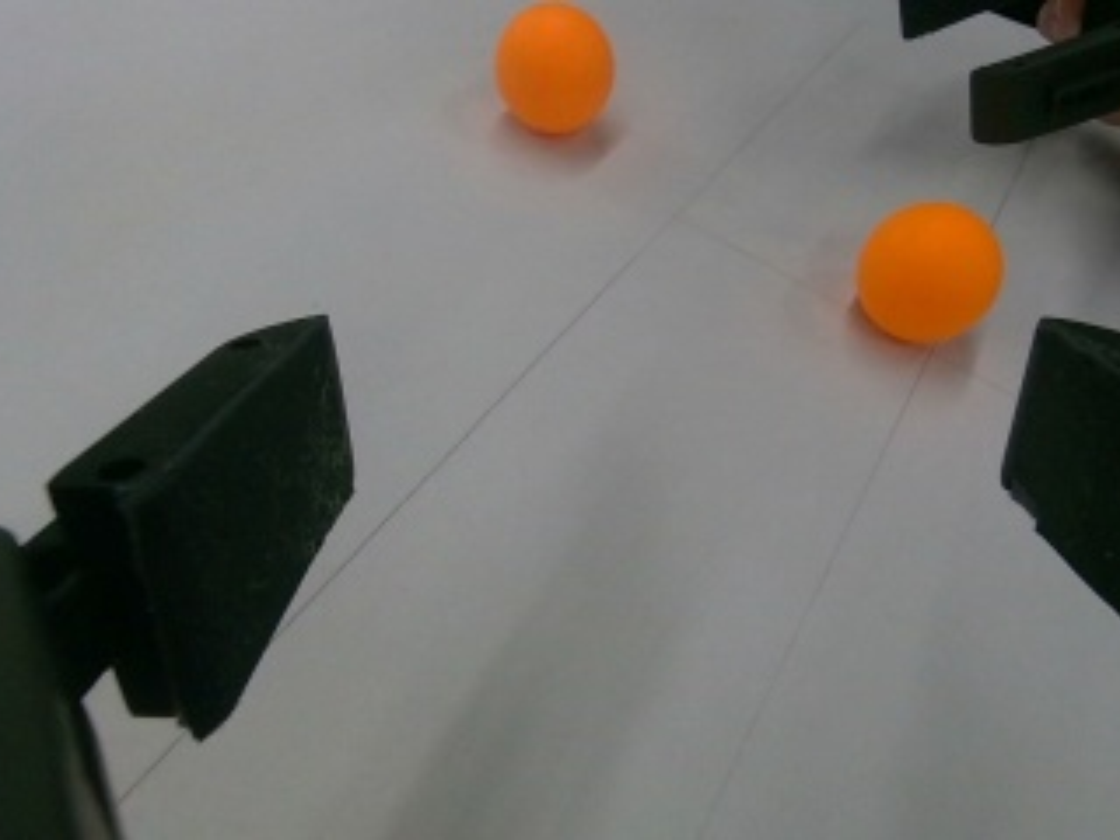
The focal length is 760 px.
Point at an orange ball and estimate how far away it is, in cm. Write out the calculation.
Pixel: (554, 54)
Endpoints: (498, 70), (614, 70)
Size in pixels = 614 - 498 = 116 px
Actual size ≈ 3.7 cm
Distance from the camera = focal length * actual size / size in pixels = 760 * 3.7 / 116 = 24.2 cm
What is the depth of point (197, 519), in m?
0.066
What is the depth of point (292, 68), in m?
0.264
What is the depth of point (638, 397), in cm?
20.5
